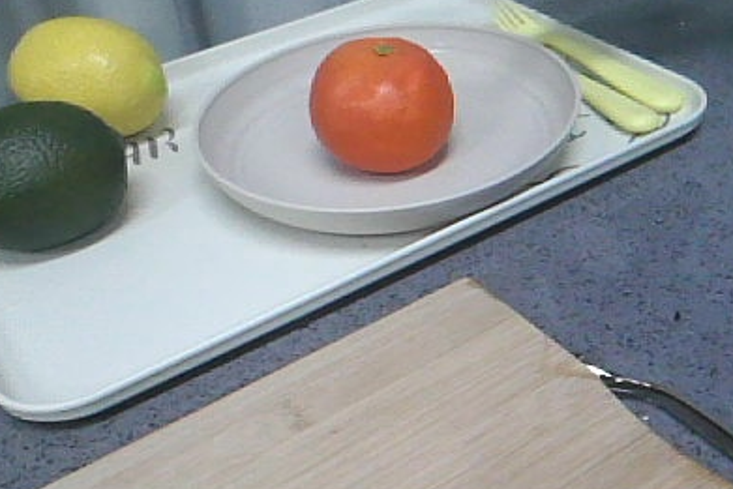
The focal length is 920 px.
<question>Turned upside down by a half turn, would the image show the tray at (72,330) in its right half?
A) yes
B) no</question>
<answer>A</answer>
<question>If the tray at (72,330) were pushed directly away from the centre of the photo, which way would it move in the image, right or left?
A) left
B) right</question>
<answer>A</answer>
